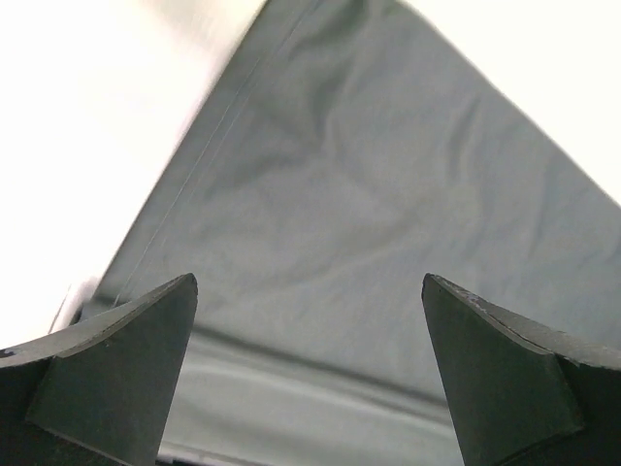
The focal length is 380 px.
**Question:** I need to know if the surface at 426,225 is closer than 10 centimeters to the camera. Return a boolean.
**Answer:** false

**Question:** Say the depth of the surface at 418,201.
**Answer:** 25.5 centimeters, roughly.

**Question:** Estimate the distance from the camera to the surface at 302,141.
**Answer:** It's about 22.5 centimeters away.

